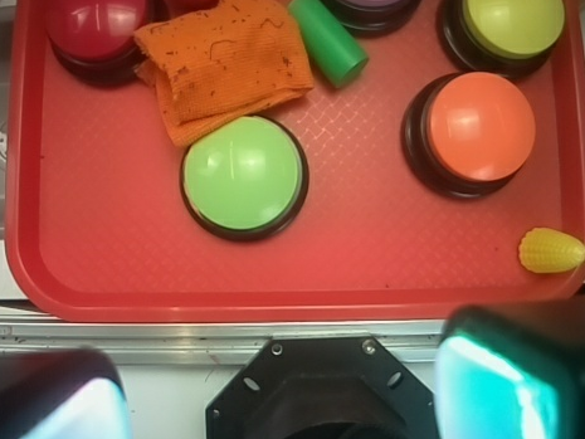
pixel column 531, row 98 depth estimate (millimetres): 297
pixel column 360, row 245 depth (from camera) (millimetres): 284
pixel column 360, row 245–pixel column 74, row 184 distance (millimetres): 201
viewer distance to pixel column 266, row 258 (millimetres): 281
pixel column 498, row 269 range from camera (millimetres): 287
depth of pixel column 74, row 184 (millimetres): 281
